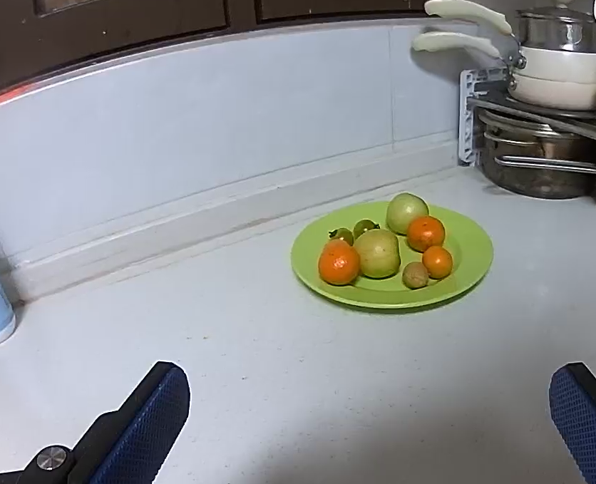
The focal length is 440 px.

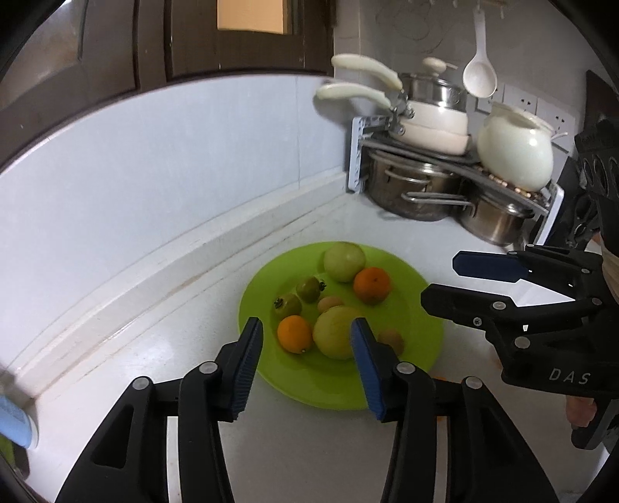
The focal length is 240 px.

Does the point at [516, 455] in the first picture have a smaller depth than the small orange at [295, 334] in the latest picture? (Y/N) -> N
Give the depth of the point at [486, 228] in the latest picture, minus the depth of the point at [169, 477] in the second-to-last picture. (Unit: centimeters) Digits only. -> 7.8
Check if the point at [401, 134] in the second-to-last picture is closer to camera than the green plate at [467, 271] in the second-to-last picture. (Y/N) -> N
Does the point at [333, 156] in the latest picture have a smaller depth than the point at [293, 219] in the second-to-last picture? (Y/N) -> Y
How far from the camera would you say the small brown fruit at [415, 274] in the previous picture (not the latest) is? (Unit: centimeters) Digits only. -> 41.5
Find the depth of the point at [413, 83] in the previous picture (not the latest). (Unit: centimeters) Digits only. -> 63.2
